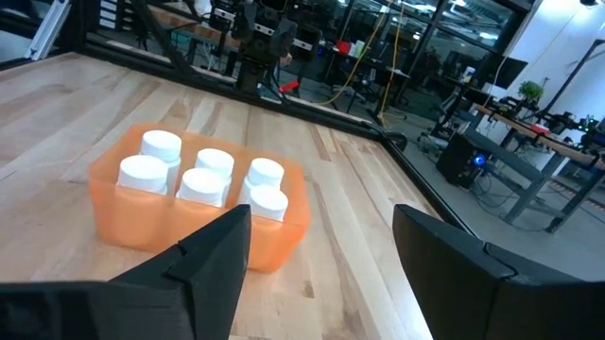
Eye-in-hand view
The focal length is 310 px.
### For the orange rectangular basket @ [142, 222] and the surface at [501, 27], which is farther from the camera? Reply in plain English.
It's the surface at [501, 27].

### What is the true 3D distance from the orange rectangular basket @ [142, 222] to the surface at [501, 27] in metres? Reply in plain English.
Somewhere around 5.03 meters.

### Depth estimate for the surface at [545, 200], please. (in metres) Reply in plain English.
Roughly 3.40 meters.

### What is the distance between the surface at [311, 282] and the surface at [75, 229], measured point to point in metres? Reply in plain English.
I'd say 0.22 meters.

### What's the as-the-crow-flies distance from the surface at [429, 155] to the surface at [464, 263] in metres? Reply in plain English.
~4.01 meters

